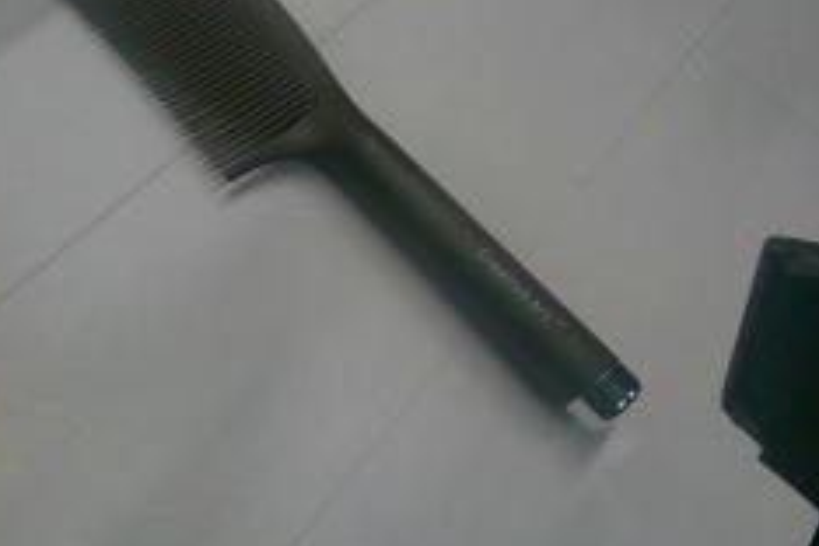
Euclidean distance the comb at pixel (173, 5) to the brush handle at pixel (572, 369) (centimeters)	15
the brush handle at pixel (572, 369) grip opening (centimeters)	2
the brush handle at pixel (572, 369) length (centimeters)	11
